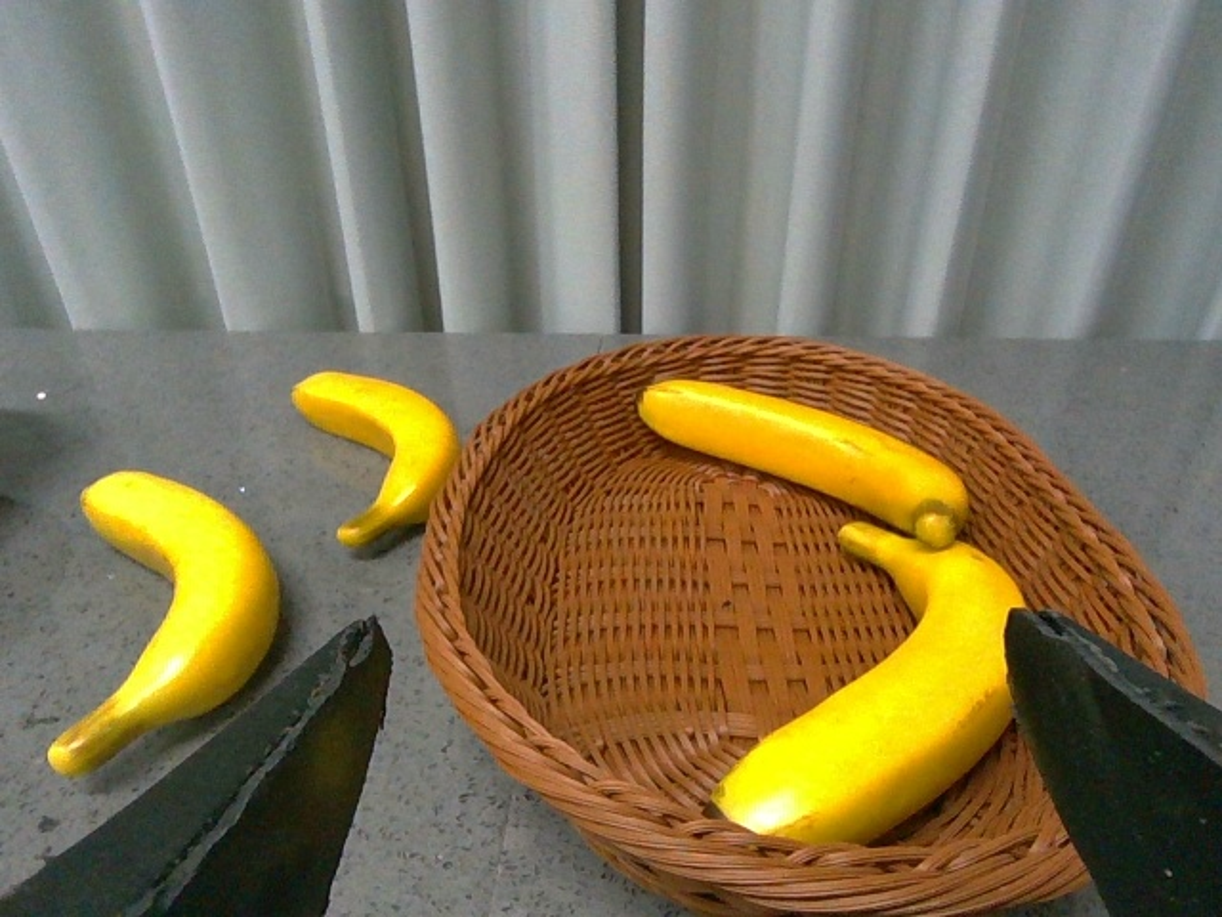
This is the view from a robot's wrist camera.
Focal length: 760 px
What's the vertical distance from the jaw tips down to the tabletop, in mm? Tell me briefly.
The tips are 156mm up.
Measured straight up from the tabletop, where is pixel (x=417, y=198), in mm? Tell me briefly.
It's 104mm up.
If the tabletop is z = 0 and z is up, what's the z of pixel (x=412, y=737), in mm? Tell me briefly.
Its height is 0mm.
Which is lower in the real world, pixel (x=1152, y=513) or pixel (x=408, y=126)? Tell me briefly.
It's pixel (x=1152, y=513).
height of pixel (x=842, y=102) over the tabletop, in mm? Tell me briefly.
Its height is 178mm.
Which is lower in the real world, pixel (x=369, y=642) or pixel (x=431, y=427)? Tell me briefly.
Pixel (x=431, y=427) is lower.
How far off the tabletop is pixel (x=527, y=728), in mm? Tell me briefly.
Its height is 68mm.
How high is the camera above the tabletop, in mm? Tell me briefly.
It's 226mm up.
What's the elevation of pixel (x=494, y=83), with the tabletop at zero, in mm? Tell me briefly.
It's 190mm up.
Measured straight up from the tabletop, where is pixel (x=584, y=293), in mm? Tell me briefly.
It's 30mm up.
